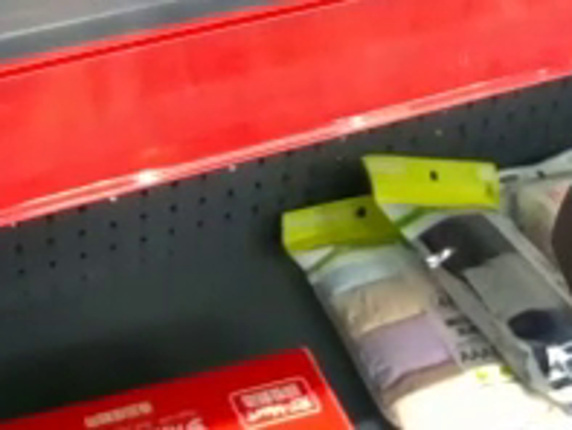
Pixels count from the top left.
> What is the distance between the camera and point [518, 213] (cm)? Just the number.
82.7
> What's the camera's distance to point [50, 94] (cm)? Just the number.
24.2
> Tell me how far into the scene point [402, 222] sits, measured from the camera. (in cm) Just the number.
76.5
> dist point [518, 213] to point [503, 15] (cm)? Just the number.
54.0
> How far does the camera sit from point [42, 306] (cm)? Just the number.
74.5
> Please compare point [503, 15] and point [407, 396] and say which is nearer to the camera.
point [503, 15]
